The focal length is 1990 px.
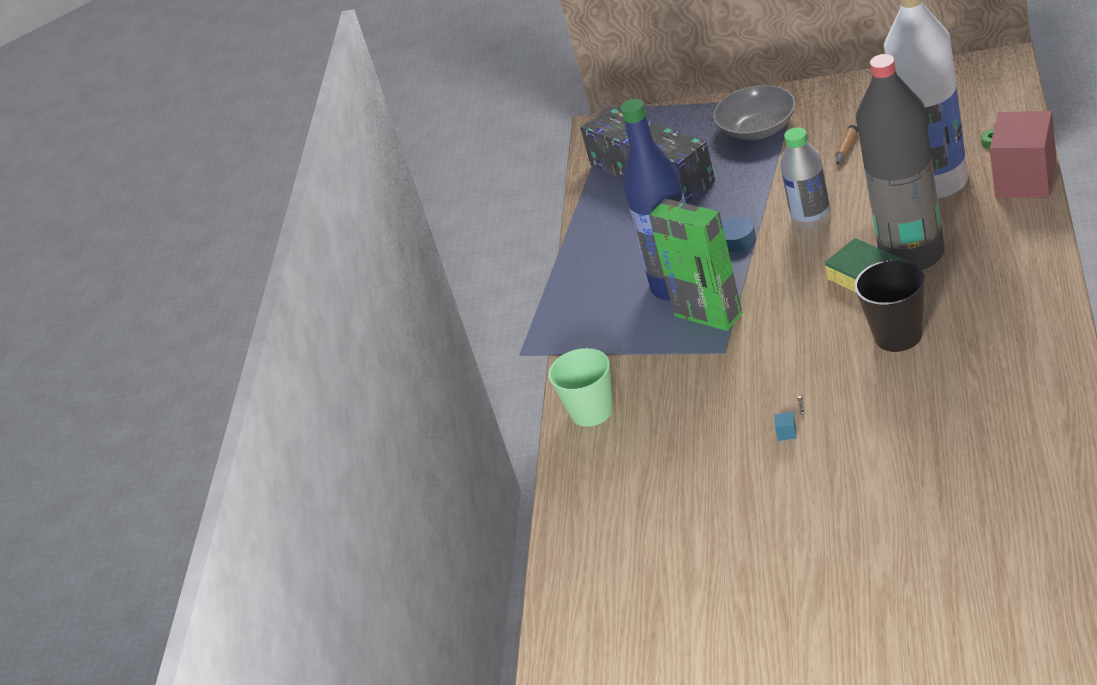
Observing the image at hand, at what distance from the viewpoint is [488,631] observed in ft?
10.985

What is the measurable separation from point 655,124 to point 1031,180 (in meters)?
0.564

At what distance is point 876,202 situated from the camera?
2621 mm

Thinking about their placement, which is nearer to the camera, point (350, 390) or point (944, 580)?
point (944, 580)

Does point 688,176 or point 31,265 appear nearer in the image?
point 688,176

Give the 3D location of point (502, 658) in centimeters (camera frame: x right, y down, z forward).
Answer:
(-7.9, 54.5, 342.0)

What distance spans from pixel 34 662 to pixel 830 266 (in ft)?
5.949

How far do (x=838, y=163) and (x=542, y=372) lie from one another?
48.07 inches

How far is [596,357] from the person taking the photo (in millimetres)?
2589

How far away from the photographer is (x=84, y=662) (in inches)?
144.04

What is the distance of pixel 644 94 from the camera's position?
3.366 meters

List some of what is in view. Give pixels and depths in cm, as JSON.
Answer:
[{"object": "cube", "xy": [785, 426], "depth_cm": 246.9}, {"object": "cylinder", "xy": [739, 233], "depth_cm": 278.7}]

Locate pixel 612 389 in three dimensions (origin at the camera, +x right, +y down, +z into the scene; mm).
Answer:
(85, 62, 2635)

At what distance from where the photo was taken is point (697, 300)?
2661 mm

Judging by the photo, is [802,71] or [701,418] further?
[802,71]

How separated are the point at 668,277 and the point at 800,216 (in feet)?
0.788

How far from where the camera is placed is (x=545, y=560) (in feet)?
7.950

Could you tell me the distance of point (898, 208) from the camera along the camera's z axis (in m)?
2.604
